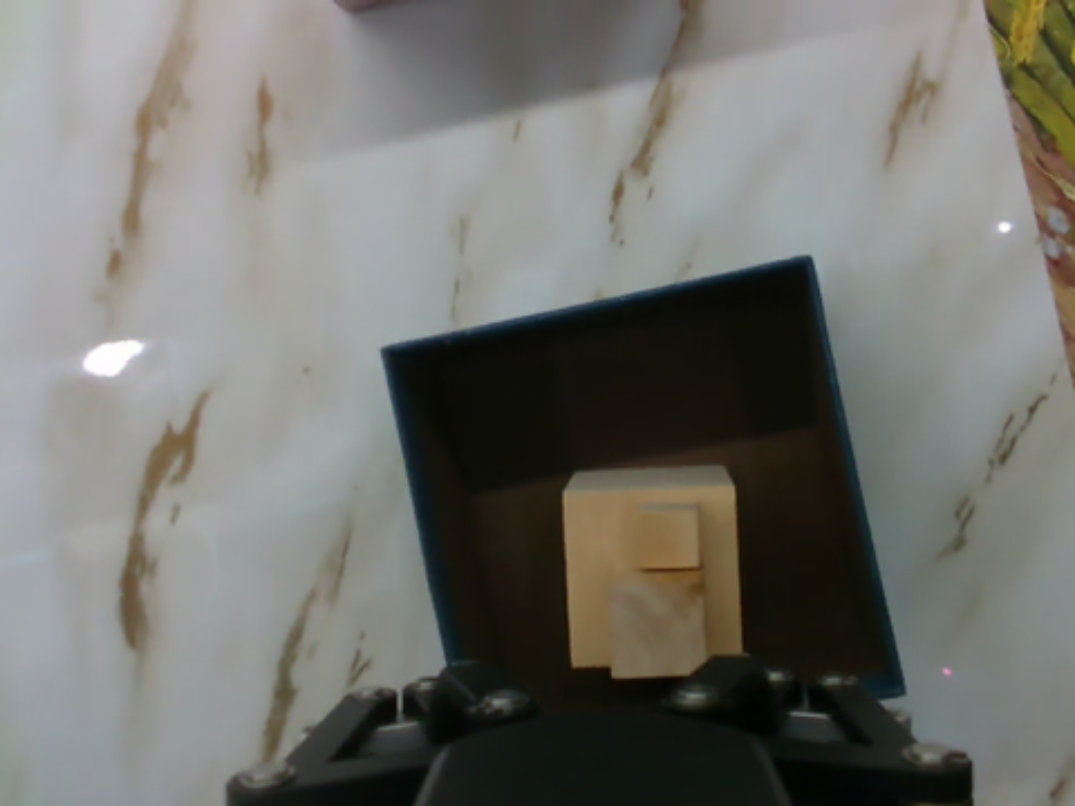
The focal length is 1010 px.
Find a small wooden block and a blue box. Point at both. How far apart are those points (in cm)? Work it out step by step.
Small wooden block: pixel (659, 596), depth: about 31.7 cm
Blue box: pixel (668, 377), depth: about 39.7 cm
Offset across the image: about 7.0 cm
Depth offset = 39.7 - 31.7 = 8.0 cm
Distance = sqrt(offset across the image^2 + depth offset^2) = sqrt(7.0^2 + 8.0^2) = 10.6 cm
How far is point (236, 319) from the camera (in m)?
0.41
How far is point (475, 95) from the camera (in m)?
0.40
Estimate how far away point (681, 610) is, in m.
0.32
